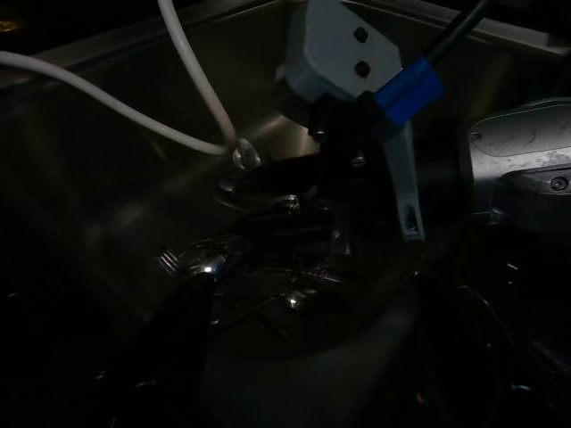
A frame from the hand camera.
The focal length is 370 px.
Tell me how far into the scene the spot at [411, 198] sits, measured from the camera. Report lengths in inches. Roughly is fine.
6

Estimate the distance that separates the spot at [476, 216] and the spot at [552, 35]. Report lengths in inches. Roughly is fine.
16

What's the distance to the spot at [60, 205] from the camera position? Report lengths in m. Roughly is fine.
0.34

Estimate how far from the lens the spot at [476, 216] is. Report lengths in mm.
169

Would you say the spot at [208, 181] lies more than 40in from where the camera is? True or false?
False

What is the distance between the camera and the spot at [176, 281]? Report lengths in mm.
405

